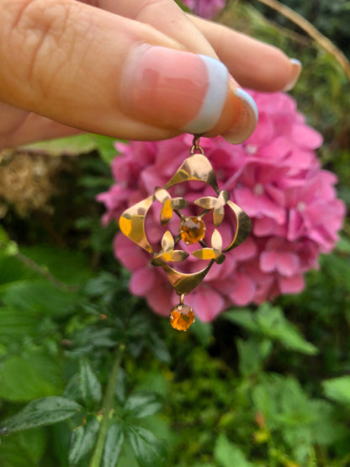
1. Give the depth of the openwork gold pendant @ 187,229 relative to the camera.
A. 54 centimeters B. 12 centimeters C. 26 centimeters
B. 12 centimeters
2. Q: distance between the round orange paste stone @ 182,317 and the orange gemstone @ 192,230?
A. 2 centimeters B. 4 centimeters
A. 2 centimeters
3. i need the depth for the orange gemstone @ 192,230
A. 3 centimeters B. 24 centimeters C. 12 centimeters D. 6 centimeters
C. 12 centimeters
4. camera to the round orange paste stone @ 182,317 distance pls
A. 8 centimeters B. 13 centimeters
B. 13 centimeters
5. Judging by depth only, is the spot at pixel 103,103 nearer to the viewer than the spot at pixel 13,374?
A. No B. Yes
B. Yes
6. I'd like the distance from the camera to the spot at pixel 226,109.
A. 12 centimeters B. 7 centimeters
A. 12 centimeters
7. Find the distance between the spot at pixel 2,373 and the camera.
A. 65 centimeters B. 16 centimeters C. 32 centimeters
B. 16 centimeters
8. Say how far the spot at pixel 103,103 is from the openwork gold pendant @ 187,229.
A. 4 centimeters B. 3 centimeters
B. 3 centimeters
